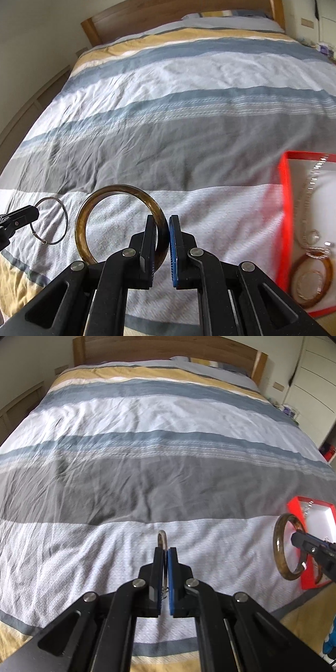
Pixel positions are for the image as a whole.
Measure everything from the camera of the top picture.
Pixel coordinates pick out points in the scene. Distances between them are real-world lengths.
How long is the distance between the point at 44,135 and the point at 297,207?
2.499 feet

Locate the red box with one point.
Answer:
(287, 208)

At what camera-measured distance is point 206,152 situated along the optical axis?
0.26 metres

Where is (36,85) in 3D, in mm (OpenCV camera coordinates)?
(-1273, -847, 1106)

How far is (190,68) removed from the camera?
0.47 m

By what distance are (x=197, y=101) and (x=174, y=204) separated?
24.0 cm

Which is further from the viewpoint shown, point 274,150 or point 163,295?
point 274,150

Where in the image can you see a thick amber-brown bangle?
[83,222]

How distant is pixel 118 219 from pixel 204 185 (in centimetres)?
13.2

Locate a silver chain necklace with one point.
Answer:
(313, 182)

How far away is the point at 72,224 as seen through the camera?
244 mm

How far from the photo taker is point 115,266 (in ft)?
0.21

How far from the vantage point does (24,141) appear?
58.9 centimetres

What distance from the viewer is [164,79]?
460 millimetres

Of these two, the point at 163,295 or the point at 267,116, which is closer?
the point at 163,295

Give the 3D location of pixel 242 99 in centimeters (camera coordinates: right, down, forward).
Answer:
(16.5, -15.3, 31.7)

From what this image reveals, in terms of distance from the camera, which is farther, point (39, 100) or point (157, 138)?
point (39, 100)

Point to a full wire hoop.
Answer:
(52, 221)

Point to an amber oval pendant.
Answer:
(311, 282)

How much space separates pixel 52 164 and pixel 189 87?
16.15 inches

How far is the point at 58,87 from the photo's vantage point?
139.6 centimetres

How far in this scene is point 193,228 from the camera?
7.75 inches
